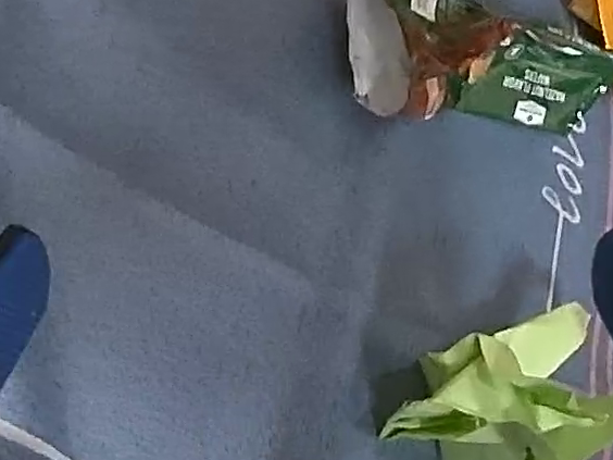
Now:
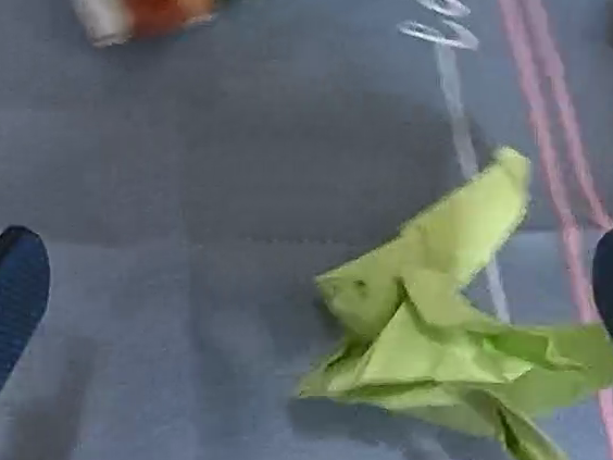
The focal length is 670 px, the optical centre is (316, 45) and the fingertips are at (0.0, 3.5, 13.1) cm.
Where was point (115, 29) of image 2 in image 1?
[377, 99]
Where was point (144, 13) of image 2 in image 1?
[409, 100]
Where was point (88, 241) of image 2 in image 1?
[292, 272]
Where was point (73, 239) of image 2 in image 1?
[281, 265]
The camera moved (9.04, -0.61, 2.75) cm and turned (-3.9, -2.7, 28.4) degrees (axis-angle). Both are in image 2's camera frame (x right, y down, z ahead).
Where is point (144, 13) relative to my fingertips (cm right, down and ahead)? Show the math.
Same point in image 1: (409, 100)
Lens distortion: small
Corrected for the turn = (409, 100) rotated by (3.9, 2.7, -28.4) degrees = (444, -3)
Parallax in x = 444 - 144 = 300 px
Pixels from centre = 444 - 316 = 128 px
Depth = (focal length · move right - pixels from centre · move ahead) / parallax = (670 · 9.04 - 128 · 2.75) / 300 = (6056.8 - 352) / 300 = 5704.8 / 300 = 19.0 cm
Right of the camera = (x - centre x) · depth / focal length = (144 - 316) · 19.0 / 670 = -4.9 cm
Down from the camera = (y - centre y) · depth / focal length = (13 - 45) · 19.0 / 670 = -0.9 cm
From the fingertips = (right, down, depth) - fingertips = (-4.9, -0.9, 19.0) - (0.0, 3.5, 13.1) = (-4.9, -4.4, 5.9) cm
Between the fingers? no
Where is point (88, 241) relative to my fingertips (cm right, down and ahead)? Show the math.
Same point in image 1: (292, 272)
Lens distortion: large, but it has little effect on this depth
Corrected for the turn = (292, 272) rotated by (3.9, 2.7, -28.4) degrees = (421, 201)
Parallax in x = 421 - 88 = 333 px
Pixels from centre = 421 - 316 = 105 px
Depth = (focal length · move right - pixels from centre · move ahead) / parallax = (670 · 9.04 - 105 · 2.75) / 333 = (6056.8 - 288.75) / 333 = 5768.05 / 333 = 17.3 cm
Right of the camera ≈ -6.3 cm
Down from the camera ≈ 5.5 cm
From the fingertips = (right, down, depth) - fingertips = (-6.3, 5.5, 17.3) - (0.0, 3.5, 13.1) = (-6.3, 2.0, 4.2) cm
Between the fingers? no
